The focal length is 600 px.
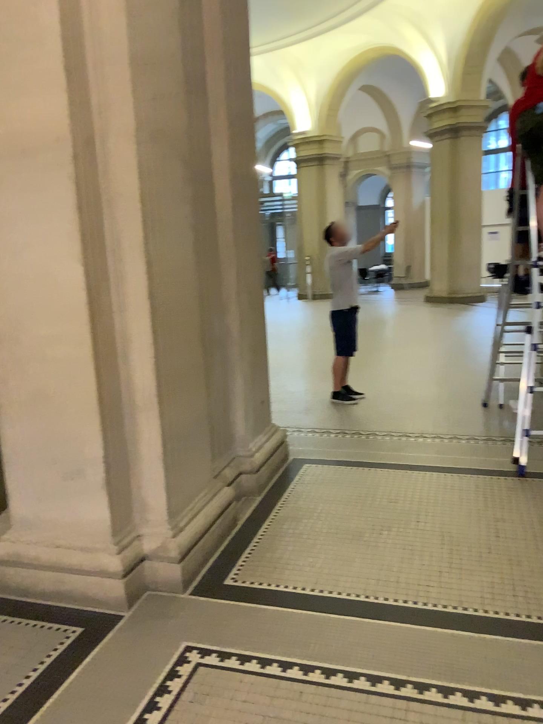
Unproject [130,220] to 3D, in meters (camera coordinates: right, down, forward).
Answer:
(-0.61, -0.59, 2.55)

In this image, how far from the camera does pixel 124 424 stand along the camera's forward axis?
8.77 feet

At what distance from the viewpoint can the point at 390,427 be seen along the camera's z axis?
191 inches

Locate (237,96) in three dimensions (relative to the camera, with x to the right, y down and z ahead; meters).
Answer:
(-0.21, -1.60, 3.66)

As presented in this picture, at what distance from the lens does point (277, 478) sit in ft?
13.1

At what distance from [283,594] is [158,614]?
54cm

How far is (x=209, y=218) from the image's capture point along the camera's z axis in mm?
3420

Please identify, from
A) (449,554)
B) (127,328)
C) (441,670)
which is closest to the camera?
(441,670)

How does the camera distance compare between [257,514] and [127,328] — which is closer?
[127,328]

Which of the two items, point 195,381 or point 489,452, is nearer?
point 195,381

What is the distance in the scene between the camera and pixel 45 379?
8.51ft

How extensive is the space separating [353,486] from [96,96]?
2.59 metres

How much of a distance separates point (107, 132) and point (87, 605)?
202 centimetres

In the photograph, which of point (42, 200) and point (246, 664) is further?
point (42, 200)

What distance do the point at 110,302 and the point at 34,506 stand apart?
0.99m

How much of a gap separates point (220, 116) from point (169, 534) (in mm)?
2332

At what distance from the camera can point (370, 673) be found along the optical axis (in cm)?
212

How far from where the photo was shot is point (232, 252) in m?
3.62

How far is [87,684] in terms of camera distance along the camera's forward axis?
2131mm

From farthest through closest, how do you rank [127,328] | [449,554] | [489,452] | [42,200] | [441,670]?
1. [489,452]
2. [449,554]
3. [127,328]
4. [42,200]
5. [441,670]

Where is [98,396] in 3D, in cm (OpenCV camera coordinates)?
(-74, 15, 257)

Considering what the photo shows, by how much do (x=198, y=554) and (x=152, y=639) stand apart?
23.7 inches

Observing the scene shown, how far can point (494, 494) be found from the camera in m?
3.53
